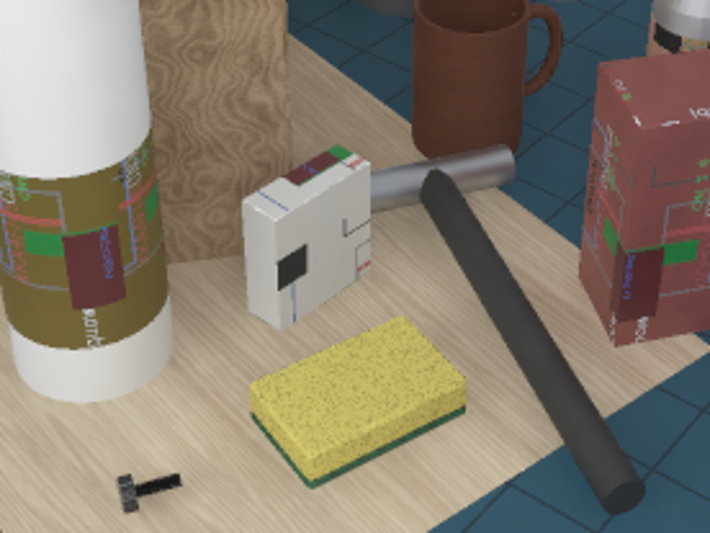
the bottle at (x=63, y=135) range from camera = 77 cm
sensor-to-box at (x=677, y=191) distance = 84 cm
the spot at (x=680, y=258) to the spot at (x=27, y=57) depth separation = 13 cm
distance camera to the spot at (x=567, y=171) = 105 cm
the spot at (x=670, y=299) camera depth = 90 cm
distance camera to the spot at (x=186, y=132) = 92 cm
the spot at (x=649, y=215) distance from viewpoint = 85 cm
